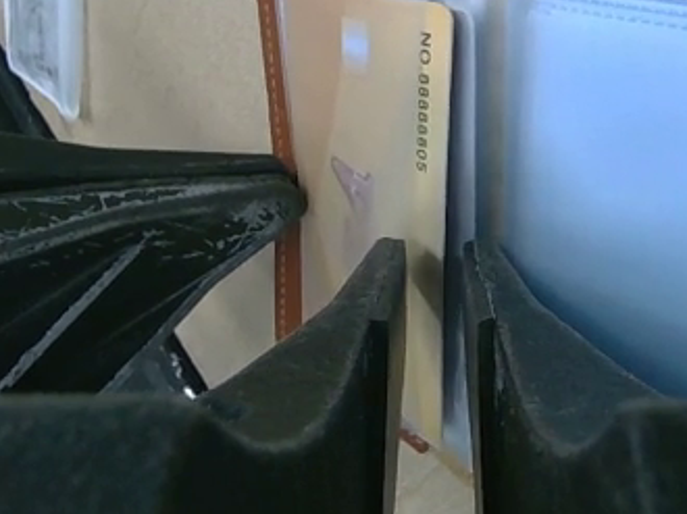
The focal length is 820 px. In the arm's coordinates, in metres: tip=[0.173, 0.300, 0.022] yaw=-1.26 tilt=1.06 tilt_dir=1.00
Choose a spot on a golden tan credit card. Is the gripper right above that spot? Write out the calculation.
Golden tan credit card: at (367, 53)
Where the gripper would land: (438, 252)
Offset right in the picture ≈ -0.018 m
Offset up in the picture ≈ 0.036 m
Picture right, in the arm's axes = (cos(yaw), sin(yaw)) = (cos(-1.26), sin(-1.26)) = (0.306, -0.952)
Picture up, in the arm's axes = (-sin(yaw), cos(yaw)) = (0.952, 0.306)
Move = offset right × picture right + offset up × picture up = -0.018 × (0.306, -0.952) + 0.036 × (0.952, 0.306) = (0.029, 0.028) m
New position = tip + move = (0.173, 0.300) + (0.029, 0.028) = (0.202, 0.328) m
Distance to move = √(0.029² + 0.028²) = 0.040 m
Lined up (within 0.02 m)? 0.040 ≥ 0.02, so no
